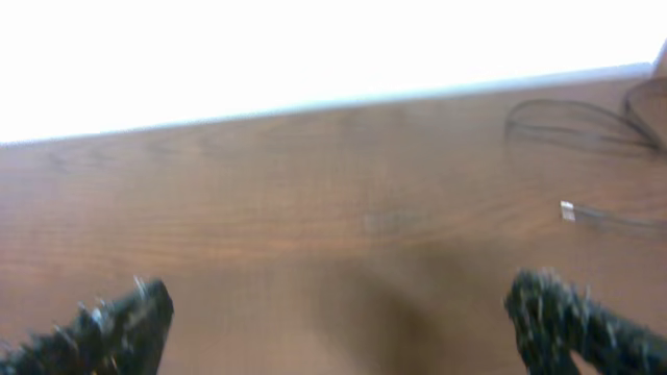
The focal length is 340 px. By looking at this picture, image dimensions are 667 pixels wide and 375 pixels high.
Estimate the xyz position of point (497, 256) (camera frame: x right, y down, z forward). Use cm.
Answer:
(17.8, 7.6, 35.9)

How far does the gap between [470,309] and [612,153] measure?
31.9cm

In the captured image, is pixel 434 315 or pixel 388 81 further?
pixel 388 81

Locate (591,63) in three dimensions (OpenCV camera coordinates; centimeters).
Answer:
(47.0, -22.1, 60.2)

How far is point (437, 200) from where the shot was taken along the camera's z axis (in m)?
0.424

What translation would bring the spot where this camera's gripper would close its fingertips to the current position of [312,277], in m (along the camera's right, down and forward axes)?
(-0.020, 0.064, 0.272)

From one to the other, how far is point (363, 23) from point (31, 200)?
23.24 inches

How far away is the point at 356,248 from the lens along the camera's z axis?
1.269 ft

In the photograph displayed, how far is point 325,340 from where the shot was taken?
1.039ft

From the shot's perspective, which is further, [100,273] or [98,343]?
[100,273]

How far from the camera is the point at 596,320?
65 millimetres

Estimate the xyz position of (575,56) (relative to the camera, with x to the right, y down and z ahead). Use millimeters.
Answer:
(436, -230, 595)

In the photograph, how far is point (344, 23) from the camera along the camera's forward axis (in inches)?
21.79

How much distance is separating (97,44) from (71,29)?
0.040 metres

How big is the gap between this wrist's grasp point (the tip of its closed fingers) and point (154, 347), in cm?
4.7

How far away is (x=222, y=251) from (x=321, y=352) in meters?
0.171

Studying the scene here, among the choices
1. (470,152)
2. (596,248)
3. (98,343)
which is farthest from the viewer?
(470,152)

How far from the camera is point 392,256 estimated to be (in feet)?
1.225

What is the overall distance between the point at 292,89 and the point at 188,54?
0.616ft

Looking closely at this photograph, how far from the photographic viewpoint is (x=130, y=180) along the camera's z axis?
0.523 meters

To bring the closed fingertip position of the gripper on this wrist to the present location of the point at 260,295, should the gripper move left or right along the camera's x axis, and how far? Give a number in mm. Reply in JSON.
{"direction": "left", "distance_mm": 74}

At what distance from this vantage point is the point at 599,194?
0.403 meters

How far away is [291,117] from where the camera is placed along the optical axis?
1.970 ft

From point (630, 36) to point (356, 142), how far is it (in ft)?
1.660

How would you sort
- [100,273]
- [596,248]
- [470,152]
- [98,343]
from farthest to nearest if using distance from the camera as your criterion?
[470,152]
[100,273]
[596,248]
[98,343]

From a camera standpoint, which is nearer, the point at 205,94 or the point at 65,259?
the point at 65,259

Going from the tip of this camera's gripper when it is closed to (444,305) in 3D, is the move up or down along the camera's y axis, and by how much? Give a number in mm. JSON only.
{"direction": "down", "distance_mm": 82}
